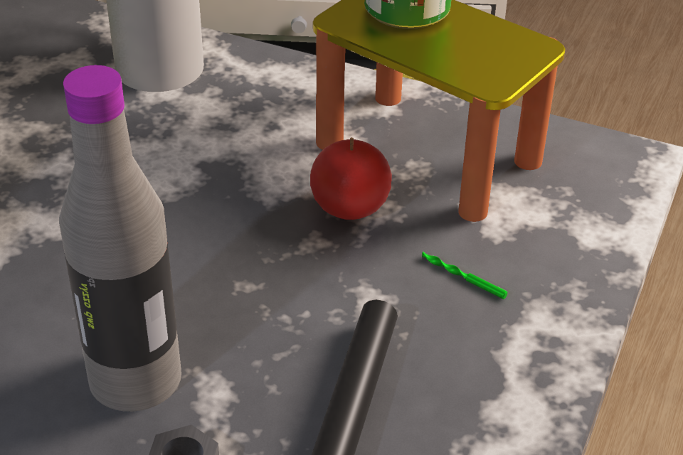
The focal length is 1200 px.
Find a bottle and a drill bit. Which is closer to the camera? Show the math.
Bottle: pixel (117, 253), depth ≈ 67.5 cm
Drill bit: pixel (467, 276), depth ≈ 85.3 cm
Compare the depths: 67.5 < 85.3
Closer: bottle
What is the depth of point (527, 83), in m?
0.85
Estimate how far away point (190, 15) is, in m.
1.00
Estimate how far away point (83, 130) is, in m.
0.64
